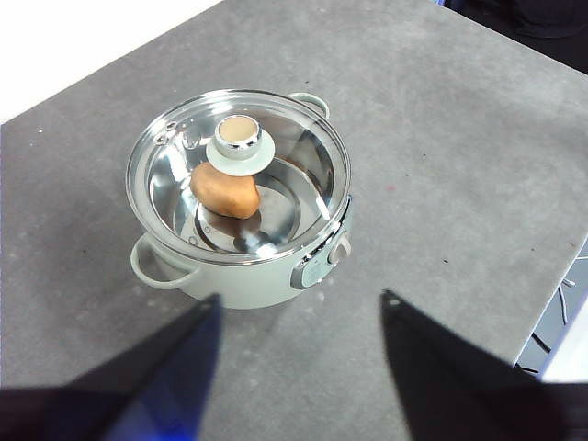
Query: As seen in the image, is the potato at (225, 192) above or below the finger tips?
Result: above
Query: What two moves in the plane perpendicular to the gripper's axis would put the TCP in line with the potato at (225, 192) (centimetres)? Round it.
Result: 9 centimetres left; 6 centimetres down
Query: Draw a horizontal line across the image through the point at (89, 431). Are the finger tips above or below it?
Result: above
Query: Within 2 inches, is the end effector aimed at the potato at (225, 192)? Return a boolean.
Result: false
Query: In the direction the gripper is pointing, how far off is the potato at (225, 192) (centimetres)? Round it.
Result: 34 centimetres
